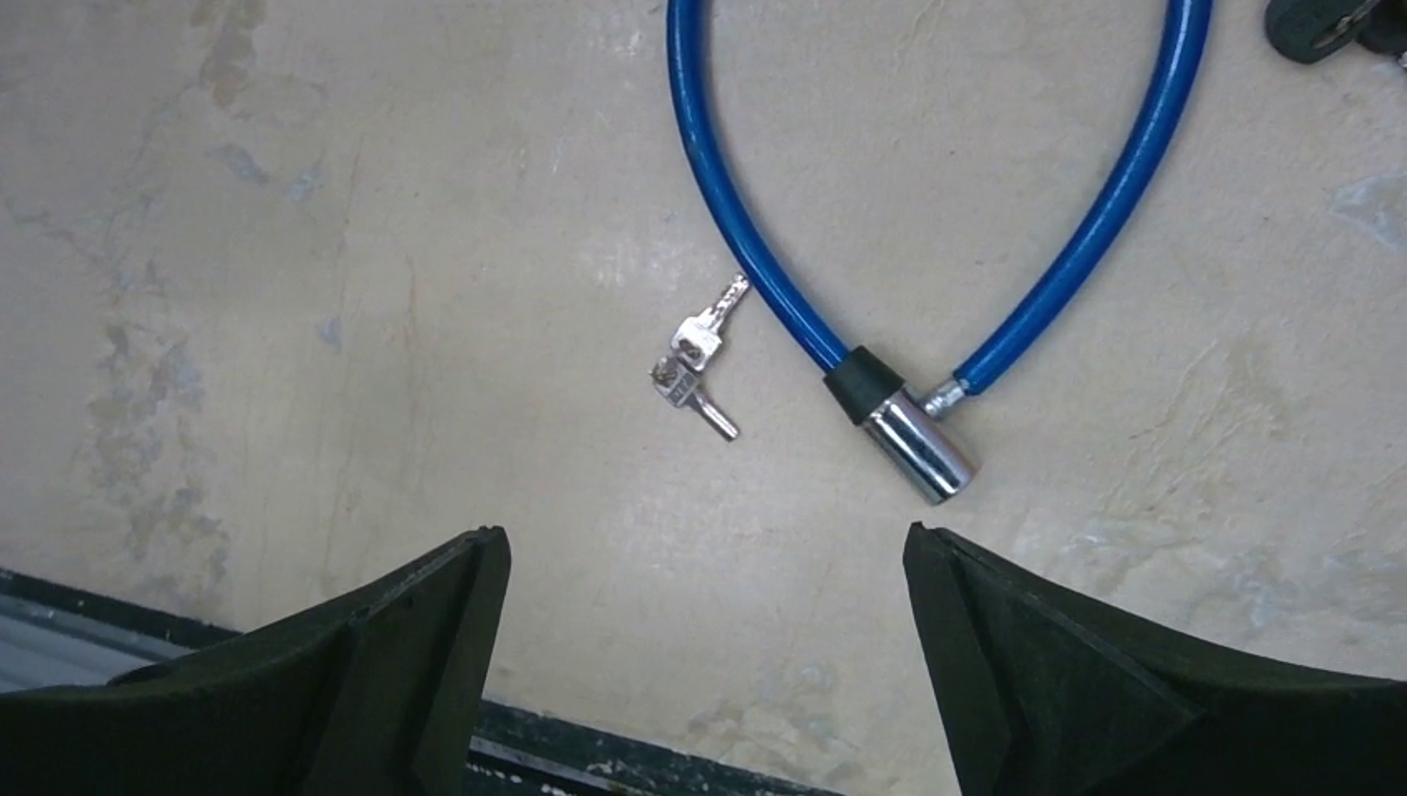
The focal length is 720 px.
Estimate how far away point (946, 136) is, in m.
0.25
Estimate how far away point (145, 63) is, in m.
0.36
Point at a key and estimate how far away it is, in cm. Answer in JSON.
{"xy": [676, 380], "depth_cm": 29.3}
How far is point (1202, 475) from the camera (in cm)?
24.1
